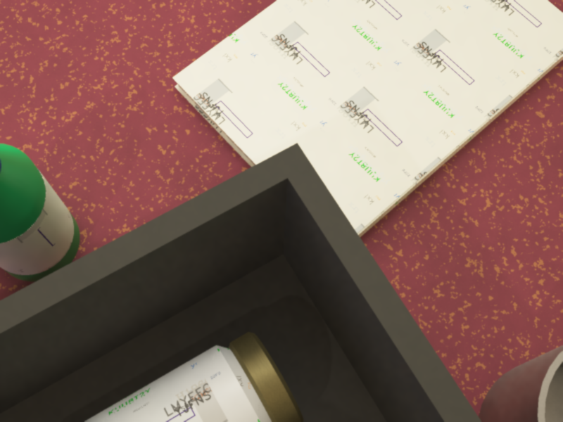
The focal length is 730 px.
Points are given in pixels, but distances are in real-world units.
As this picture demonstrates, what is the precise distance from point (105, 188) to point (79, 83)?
0.078m

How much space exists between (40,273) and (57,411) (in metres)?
0.078

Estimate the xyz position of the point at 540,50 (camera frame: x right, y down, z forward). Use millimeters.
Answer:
(170, -105, 478)

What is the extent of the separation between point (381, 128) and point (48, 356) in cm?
23.7

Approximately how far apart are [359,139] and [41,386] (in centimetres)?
23.5

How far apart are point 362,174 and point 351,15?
0.115 meters

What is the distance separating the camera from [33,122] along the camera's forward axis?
1.533 ft

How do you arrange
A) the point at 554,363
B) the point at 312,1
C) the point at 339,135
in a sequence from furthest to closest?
the point at 312,1, the point at 339,135, the point at 554,363

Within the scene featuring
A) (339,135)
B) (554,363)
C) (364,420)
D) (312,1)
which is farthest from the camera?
(312,1)

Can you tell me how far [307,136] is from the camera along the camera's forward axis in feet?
1.487

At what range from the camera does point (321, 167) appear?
44.6 cm

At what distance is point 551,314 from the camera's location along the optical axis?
42.9 cm

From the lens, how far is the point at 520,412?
13.26 inches

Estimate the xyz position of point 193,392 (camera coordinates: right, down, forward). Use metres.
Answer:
(-0.042, 0.087, 0.350)

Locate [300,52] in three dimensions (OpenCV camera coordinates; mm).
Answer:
(13, -103, 474)

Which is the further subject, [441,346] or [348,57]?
[348,57]

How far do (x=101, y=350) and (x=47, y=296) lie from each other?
106 mm

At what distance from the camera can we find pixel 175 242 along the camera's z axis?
0.319m

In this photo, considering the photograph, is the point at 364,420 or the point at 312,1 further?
the point at 312,1

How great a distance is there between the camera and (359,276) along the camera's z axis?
0.311 metres

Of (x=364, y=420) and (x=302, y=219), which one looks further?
(x=364, y=420)

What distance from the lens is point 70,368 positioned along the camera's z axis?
1.309ft

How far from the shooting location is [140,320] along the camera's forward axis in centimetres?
39.3
